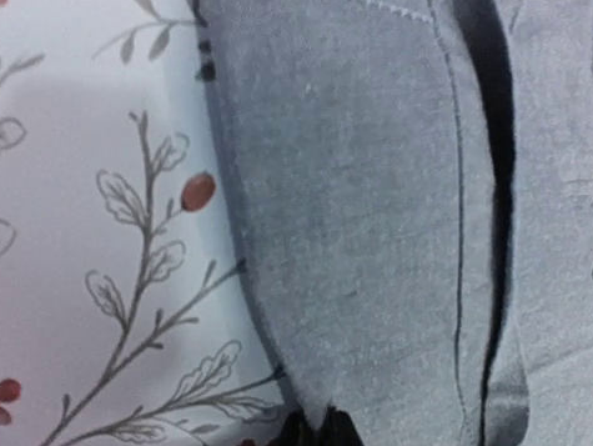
Prompt: What is the Euclidean distance between the spot at pixel (589,91) and the spot at pixel (485,214)? (Unit: cm) Round it.
Response: 9 cm

Prompt: What is the Euclidean distance between the spot at pixel (403,391) and the spot at pixel (257,76)? (Unit: cm) Round it.
Response: 8 cm

Prompt: What is the Euclidean distance between the spot at pixel (382,16) and the spot at pixel (337,120)? (Unit: cm) Round it.
Response: 2 cm

Prompt: between the spot at pixel (403,391) and the spot at pixel (257,76) which is further from camera
Response: the spot at pixel (403,391)

Prompt: The spot at pixel (337,120): more than 4 cm from the lens or not?
Response: yes

Prompt: Depth reading at the spot at pixel (589,91)? (Unit: cm) Round it.
Response: 12 cm

Prompt: Say the depth of the spot at pixel (368,41). (Unit: cm) Round it.
Response: 7 cm

Prompt: Camera distance of the spot at pixel (382,16)? (Unit: cm) Round it.
Response: 7 cm

